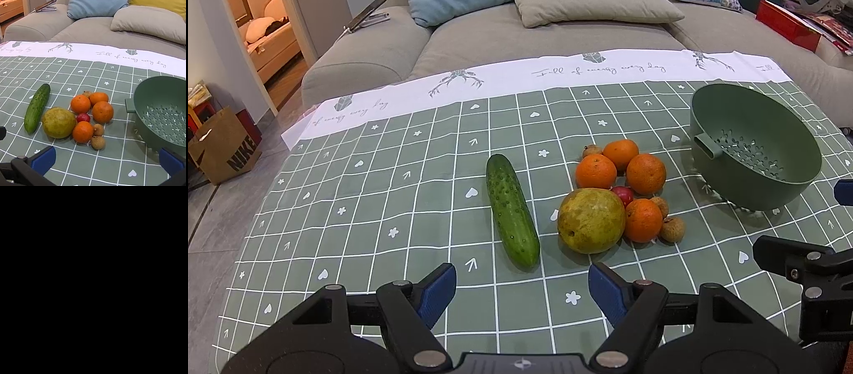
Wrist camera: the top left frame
**Depth reading at the cucumber at pixel (37, 108)? Answer in millimeters. Reply in plain English.**
From the lens, the cucumber at pixel (37, 108) is about 337 mm away.

**Would the large yellow-green fruit at pixel (59, 122) make it through a 100 mm-wide passage?**
Yes.

**Determine whether the small red fruit at pixel (83, 117) or the large yellow-green fruit at pixel (59, 122) is closer to the camera. Reply in plain English.**
Of the small red fruit at pixel (83, 117) and the large yellow-green fruit at pixel (59, 122), nearest the camera position is the large yellow-green fruit.

